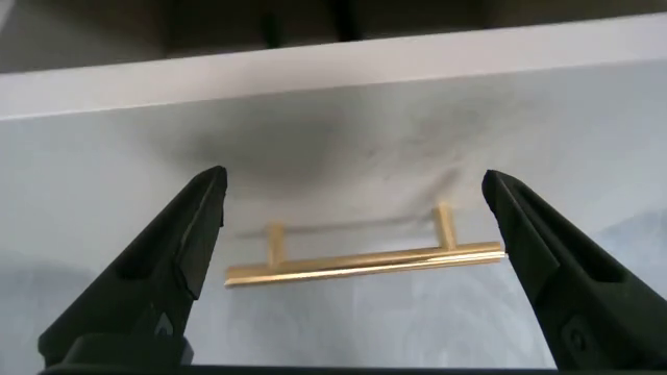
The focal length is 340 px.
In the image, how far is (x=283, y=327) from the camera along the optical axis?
0.608 metres

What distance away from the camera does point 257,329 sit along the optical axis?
61.0 centimetres

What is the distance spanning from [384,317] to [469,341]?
0.145m

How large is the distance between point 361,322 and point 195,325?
0.974 ft

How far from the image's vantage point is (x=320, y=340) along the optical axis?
0.592 m

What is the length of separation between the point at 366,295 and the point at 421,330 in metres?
0.110

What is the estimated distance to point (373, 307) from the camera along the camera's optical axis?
607mm

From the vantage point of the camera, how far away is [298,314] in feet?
2.019

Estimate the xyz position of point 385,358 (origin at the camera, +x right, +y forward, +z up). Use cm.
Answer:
(9.1, 56.7, -29.0)

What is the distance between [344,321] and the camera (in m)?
0.602

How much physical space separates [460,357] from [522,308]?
0.458 feet

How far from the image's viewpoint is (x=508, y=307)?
58.8 centimetres

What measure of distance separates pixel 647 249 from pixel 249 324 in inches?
29.01

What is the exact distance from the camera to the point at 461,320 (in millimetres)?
585

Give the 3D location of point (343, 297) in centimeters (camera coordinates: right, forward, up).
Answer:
(2.3, 62.0, -20.4)

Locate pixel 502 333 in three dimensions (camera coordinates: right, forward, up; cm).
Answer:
(29.0, 57.2, -25.2)

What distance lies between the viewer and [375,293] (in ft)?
2.028

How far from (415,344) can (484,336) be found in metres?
0.116
